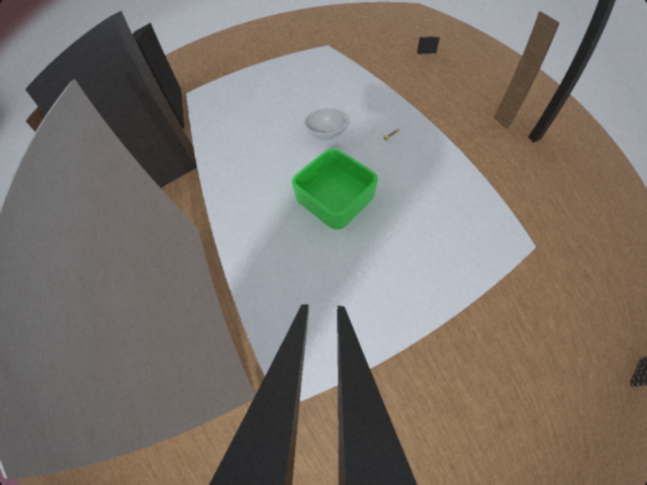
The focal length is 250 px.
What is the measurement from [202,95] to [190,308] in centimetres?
69.4

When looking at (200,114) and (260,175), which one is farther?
(200,114)

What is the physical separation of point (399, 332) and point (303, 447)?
0.87m

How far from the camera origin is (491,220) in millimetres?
381

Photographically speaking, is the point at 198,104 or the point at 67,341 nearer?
the point at 67,341

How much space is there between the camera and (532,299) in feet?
3.16

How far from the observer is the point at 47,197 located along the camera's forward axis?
0.26 metres

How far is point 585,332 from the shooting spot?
0.82 meters

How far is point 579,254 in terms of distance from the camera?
1.03 meters

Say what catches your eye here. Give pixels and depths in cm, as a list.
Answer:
- tray (335, 188): 41.8 cm
- bowl (326, 123): 48.7 cm
- bolt (390, 134): 46.3 cm

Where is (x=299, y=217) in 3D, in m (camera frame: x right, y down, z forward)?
(-0.038, -0.040, 0.401)

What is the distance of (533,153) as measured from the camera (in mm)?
1380

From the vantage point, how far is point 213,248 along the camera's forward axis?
1.18 m

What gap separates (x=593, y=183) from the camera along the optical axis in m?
1.26

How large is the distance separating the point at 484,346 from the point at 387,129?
101.8 cm

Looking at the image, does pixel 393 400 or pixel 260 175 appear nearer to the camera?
pixel 260 175

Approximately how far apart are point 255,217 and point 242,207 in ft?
0.12

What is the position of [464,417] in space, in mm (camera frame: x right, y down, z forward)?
(613, 763, 779)
